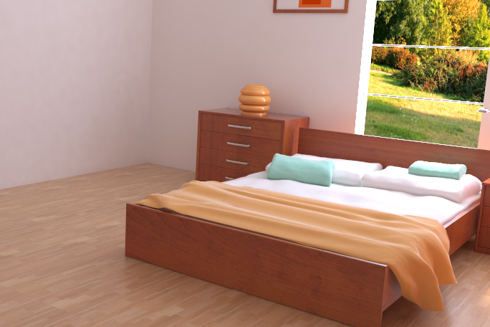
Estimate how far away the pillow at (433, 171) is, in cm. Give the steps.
Edge pixels: (408, 167), (466, 172)
Real size ≈ 37.4 cm
Size in pixels = sqrt((466 - 408)^2 + (172 - 167)^2) = 58 px
Focal length ≈ 640 px
Depth = focal length * real size / size in pixels = 640 * 37.4 / 58 = 412.7 cm
